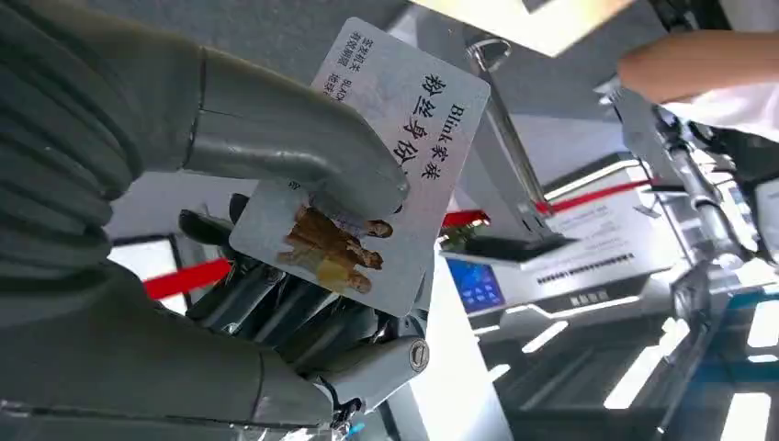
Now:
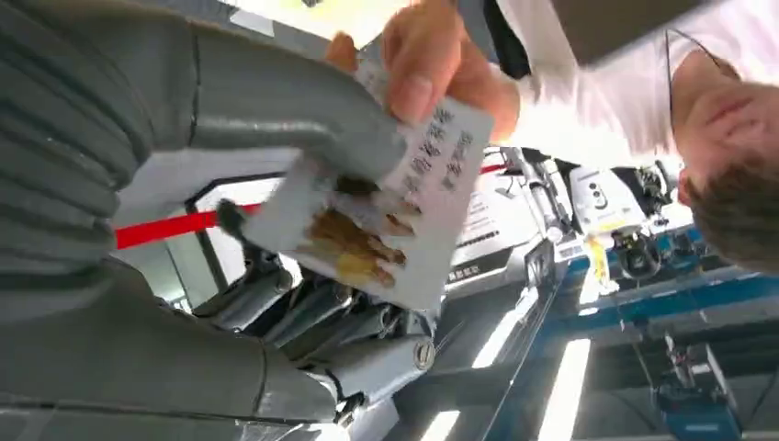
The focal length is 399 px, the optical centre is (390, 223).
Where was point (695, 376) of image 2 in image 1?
out of view
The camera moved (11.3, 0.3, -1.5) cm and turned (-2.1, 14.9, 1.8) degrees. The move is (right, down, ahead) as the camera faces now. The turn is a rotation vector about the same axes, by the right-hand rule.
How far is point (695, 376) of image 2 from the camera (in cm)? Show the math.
In image 1: out of view, so can't triangulate
Estimated depth ~ 140.4 cm
